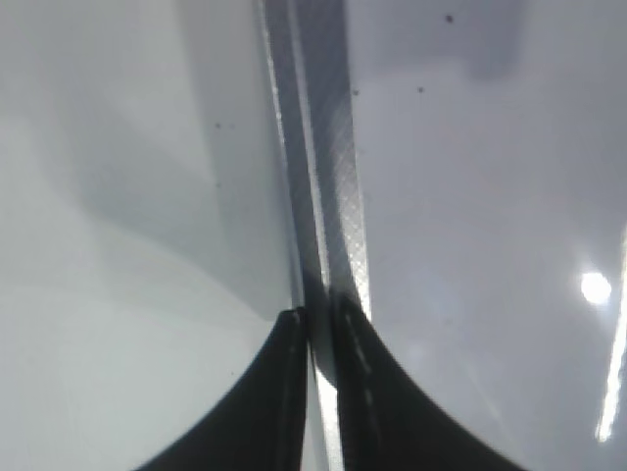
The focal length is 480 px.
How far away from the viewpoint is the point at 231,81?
0.356ft

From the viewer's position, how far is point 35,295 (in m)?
0.123

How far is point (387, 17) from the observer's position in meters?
0.105

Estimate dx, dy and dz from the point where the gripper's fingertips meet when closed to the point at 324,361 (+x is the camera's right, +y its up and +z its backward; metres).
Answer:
(0.001, -0.008, -0.013)

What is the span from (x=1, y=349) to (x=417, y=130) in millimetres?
121

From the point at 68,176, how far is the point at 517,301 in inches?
4.86

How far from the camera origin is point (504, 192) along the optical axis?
0.411 feet

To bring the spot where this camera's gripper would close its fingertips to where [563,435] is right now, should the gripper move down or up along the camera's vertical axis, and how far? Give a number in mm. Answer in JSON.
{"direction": "down", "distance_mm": 41}

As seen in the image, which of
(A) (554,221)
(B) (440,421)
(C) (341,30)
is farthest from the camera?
(A) (554,221)

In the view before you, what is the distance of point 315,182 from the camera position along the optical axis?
11.8cm

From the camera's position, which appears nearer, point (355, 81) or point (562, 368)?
point (355, 81)

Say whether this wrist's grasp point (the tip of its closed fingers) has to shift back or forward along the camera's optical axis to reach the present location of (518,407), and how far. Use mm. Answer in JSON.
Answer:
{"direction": "forward", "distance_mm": 37}

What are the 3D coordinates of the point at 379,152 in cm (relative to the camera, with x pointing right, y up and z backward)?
(1.6, 1.6, -11.7)

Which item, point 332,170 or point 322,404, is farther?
point 322,404

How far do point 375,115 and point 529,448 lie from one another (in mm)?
129

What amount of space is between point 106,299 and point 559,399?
0.143 meters

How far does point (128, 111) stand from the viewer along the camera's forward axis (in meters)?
0.109

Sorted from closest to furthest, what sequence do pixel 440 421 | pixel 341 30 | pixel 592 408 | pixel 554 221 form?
pixel 440 421
pixel 341 30
pixel 554 221
pixel 592 408

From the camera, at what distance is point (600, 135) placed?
4.80 inches

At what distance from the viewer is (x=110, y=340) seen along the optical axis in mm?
131

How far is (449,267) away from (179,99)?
0.268 ft

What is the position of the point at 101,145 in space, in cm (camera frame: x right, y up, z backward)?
(-4.8, 1.7, -11.1)

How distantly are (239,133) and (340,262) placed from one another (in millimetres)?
42

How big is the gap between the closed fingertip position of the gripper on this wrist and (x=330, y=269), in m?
0.020

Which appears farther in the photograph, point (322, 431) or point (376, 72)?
point (322, 431)

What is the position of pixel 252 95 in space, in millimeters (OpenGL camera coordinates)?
(-14, 28, -110)

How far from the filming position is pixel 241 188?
119 mm
